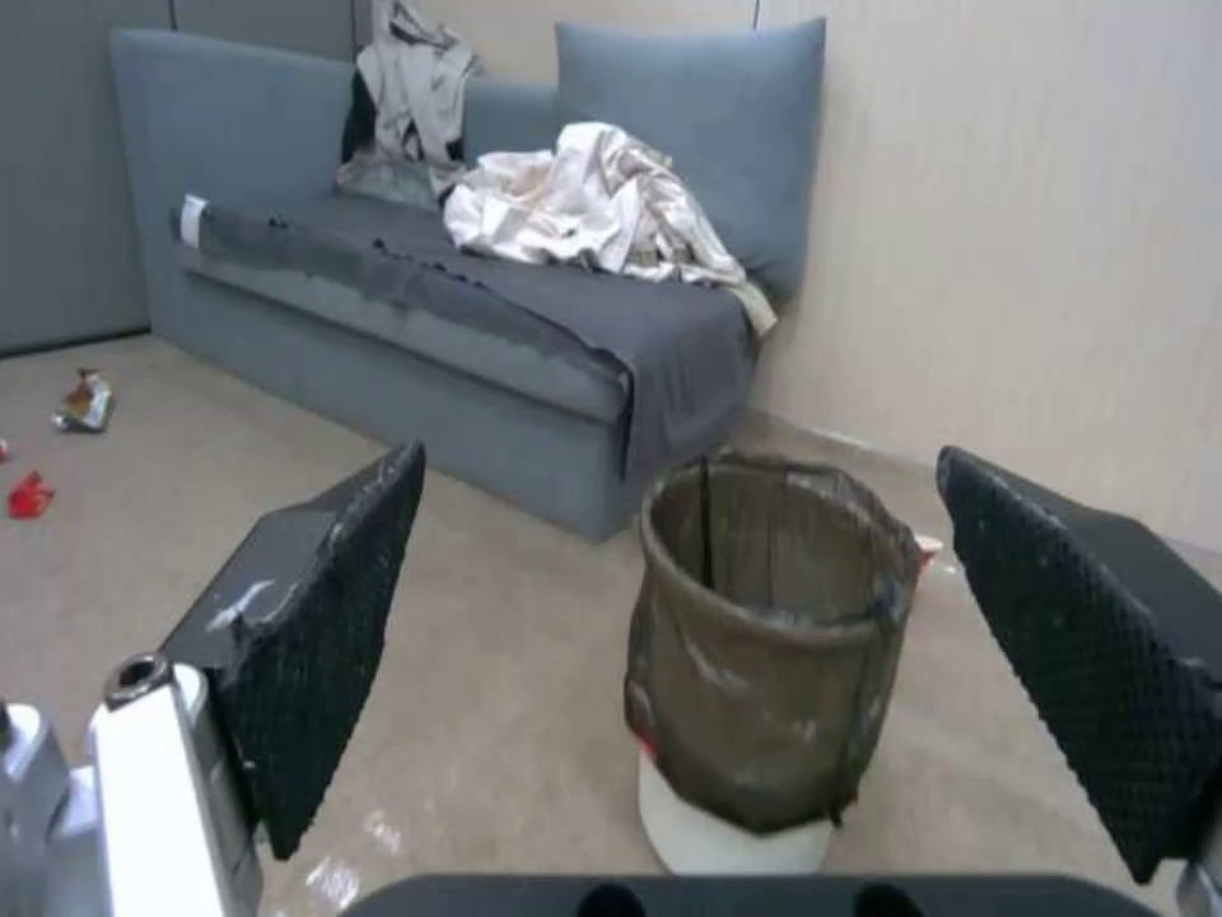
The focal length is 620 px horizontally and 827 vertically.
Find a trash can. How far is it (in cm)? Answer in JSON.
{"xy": [783, 571], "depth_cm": 66.5}
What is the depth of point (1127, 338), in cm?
124.6
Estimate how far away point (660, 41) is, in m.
1.403
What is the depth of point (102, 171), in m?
1.468
